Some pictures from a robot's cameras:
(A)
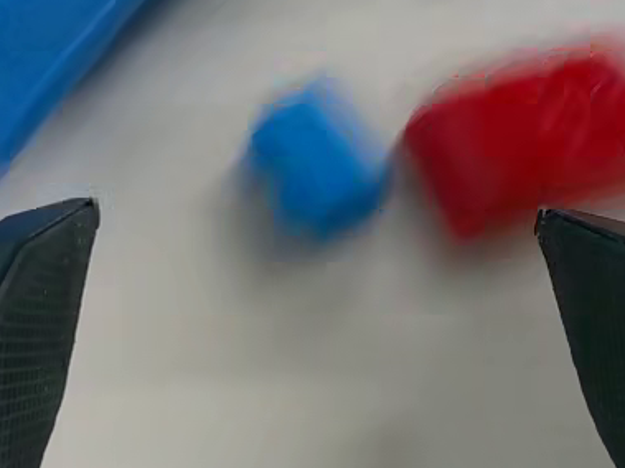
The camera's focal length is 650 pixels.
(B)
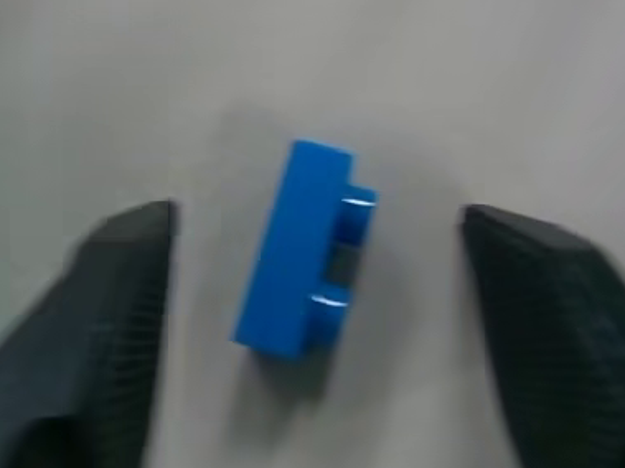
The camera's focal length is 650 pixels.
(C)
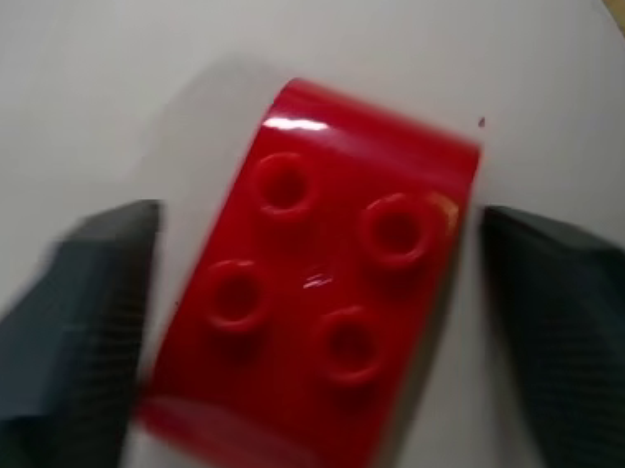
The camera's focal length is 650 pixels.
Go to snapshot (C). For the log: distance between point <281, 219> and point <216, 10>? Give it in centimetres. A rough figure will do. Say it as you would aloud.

Five centimetres

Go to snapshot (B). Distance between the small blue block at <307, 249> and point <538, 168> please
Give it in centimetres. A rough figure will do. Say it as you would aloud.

Four centimetres

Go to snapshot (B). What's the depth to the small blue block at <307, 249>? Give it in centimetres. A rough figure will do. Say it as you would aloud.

Ten centimetres

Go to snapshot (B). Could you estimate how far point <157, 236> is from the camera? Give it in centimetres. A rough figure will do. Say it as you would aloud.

Nine centimetres

